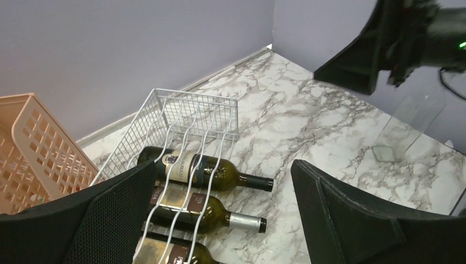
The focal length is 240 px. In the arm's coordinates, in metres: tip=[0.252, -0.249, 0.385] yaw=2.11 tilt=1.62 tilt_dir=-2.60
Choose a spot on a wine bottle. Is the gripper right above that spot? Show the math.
Wine bottle: pixel (154, 243)
Where the gripper would land: below the picture
Error right in the picture ≈ -0.130 m
Error up in the picture ≈ 0.048 m
Picture right, in the arm's axes = (cos(yaw), sin(yaw)) = (cos(2.11), sin(2.11)) = (-0.513, 0.858)
Picture up, in the arm's axes = (-sin(yaw), cos(yaw)) = (-0.858, -0.513)
Move = error right × picture right + error up × picture up = -0.130 × (-0.513, 0.858) + 0.048 × (-0.858, -0.513) = (0.026, -0.136) m
New position = tip + move = (0.252, -0.249) + (0.026, -0.136) = (0.278, -0.385) m
Length of the move = √(0.026² + (-0.136)²) = 0.138 m
Lined up (within 0.02 m)? 0.138 ≥ 0.02, so no
